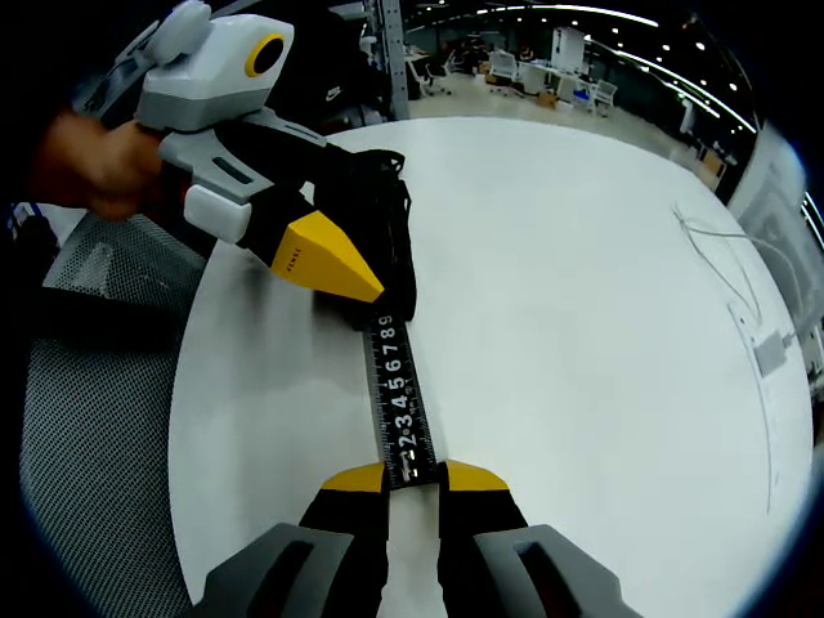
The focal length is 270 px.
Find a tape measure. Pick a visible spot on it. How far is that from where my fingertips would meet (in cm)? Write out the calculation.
Where the fingertips would meet: at (423, 452), depth: about 12.5 cm
Tape measure: at (404, 437), depth: about 11.3 cm
Ahead = object depth - fingertip depth = 11.3 - 12.5 = -1.2 cm
Right of the fingertips: about -0.9 cm
Down from the fingertips: about -1.4 cm
Total distance = sqrt(ahead^2 + right^2 + down^2) = sqrt((-1.2)^2 + (-0.9)^2 + (-1.4)^2) = 2.1 cm
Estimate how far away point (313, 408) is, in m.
0.144
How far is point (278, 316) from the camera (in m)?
0.177
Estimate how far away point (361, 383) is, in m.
0.151
